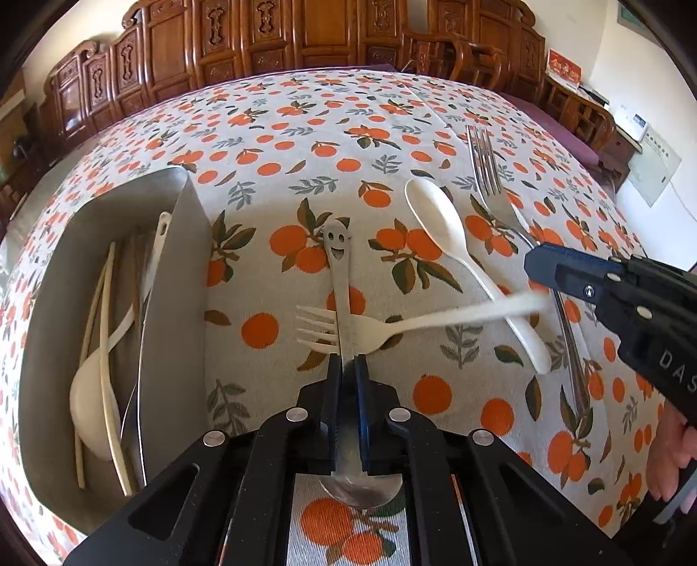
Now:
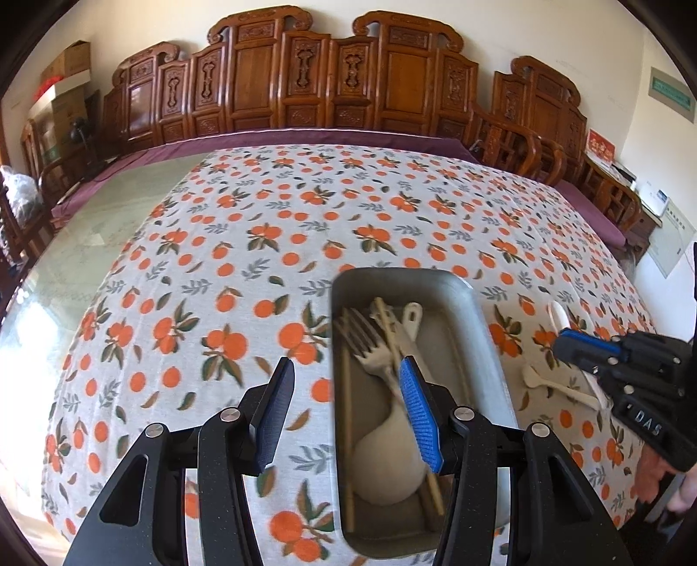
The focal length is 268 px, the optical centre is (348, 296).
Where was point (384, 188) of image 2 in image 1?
[232, 111]
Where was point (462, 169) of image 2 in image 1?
[355, 76]
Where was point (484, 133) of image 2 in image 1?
[415, 53]
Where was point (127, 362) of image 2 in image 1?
[11, 335]
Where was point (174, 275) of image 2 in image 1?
[41, 254]
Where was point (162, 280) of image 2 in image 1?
[35, 260]
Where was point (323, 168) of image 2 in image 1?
[184, 112]
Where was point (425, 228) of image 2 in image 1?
[251, 135]
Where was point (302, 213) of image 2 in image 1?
[136, 162]
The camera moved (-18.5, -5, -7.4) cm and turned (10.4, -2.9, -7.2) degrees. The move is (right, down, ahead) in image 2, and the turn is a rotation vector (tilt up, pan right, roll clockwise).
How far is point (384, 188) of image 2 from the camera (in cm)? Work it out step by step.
Match in image 1: (232, 111)
Lens distortion: too large to triangulate
Depth by eye ≈ 42.7 cm
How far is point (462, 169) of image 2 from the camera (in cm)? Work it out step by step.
Match in image 1: (355, 76)
Lens distortion: too large to triangulate
Depth by eye ≈ 53.8 cm
